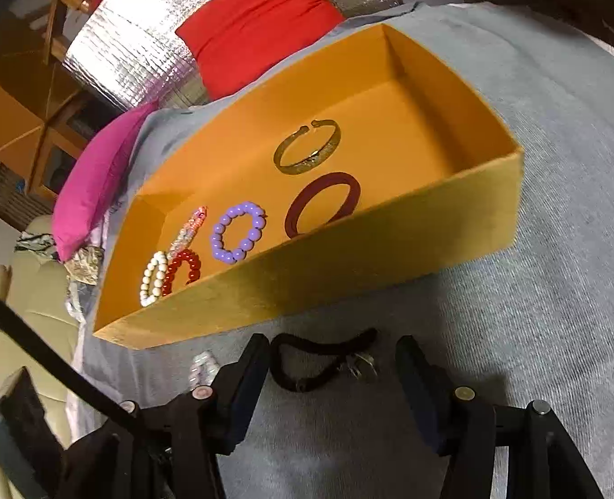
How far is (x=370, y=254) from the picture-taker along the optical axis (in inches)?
4.14

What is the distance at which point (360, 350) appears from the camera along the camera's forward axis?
4.98 inches

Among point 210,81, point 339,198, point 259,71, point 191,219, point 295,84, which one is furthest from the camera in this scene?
point 210,81

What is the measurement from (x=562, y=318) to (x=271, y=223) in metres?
0.191

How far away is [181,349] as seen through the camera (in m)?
0.212

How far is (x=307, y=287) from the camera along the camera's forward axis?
0.423 ft

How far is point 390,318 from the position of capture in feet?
0.418

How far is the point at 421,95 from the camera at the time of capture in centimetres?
17.4

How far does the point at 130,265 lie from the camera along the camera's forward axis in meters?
0.295

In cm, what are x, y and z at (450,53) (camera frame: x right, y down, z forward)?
(13.3, -19.4, 19.0)

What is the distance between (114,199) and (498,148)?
0.709m

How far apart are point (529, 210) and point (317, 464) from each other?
0.172m

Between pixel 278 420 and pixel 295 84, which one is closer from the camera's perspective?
pixel 278 420

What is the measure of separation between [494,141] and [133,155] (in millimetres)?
688

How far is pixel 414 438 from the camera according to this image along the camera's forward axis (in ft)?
0.305

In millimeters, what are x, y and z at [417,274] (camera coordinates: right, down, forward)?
(52, 12, 122)

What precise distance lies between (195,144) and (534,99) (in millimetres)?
320

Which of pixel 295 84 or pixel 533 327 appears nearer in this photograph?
pixel 533 327

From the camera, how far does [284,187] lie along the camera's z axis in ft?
0.707

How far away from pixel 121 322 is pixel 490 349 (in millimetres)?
242

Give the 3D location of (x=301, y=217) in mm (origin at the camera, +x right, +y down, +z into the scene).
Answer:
(-4, -22, 185)

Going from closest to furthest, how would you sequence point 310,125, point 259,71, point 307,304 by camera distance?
1. point 307,304
2. point 310,125
3. point 259,71
